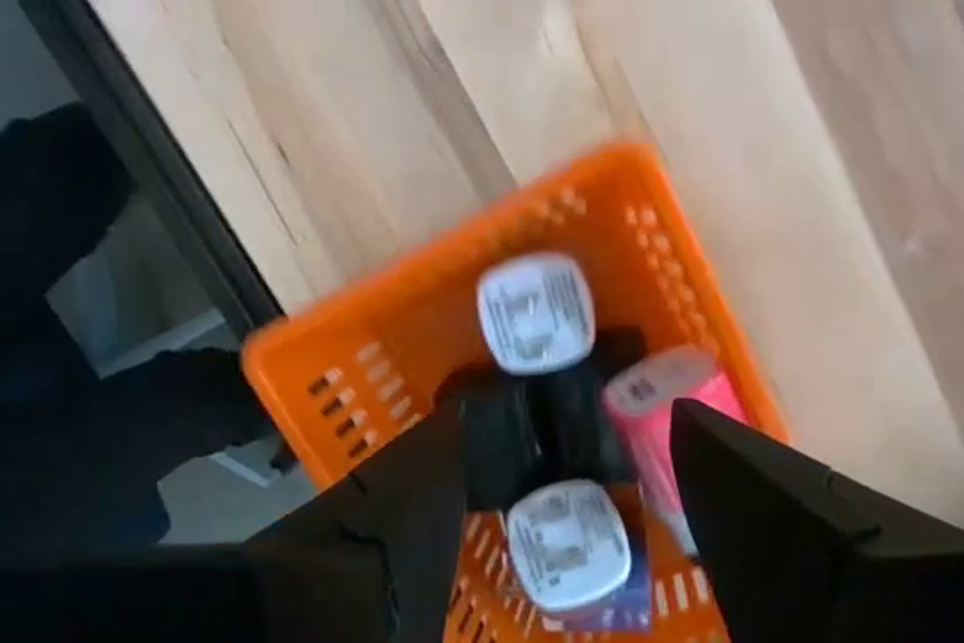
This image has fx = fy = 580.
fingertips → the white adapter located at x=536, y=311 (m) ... 0.052
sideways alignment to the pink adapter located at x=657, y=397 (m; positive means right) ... +0.022
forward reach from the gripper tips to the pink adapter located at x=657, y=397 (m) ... 0.034
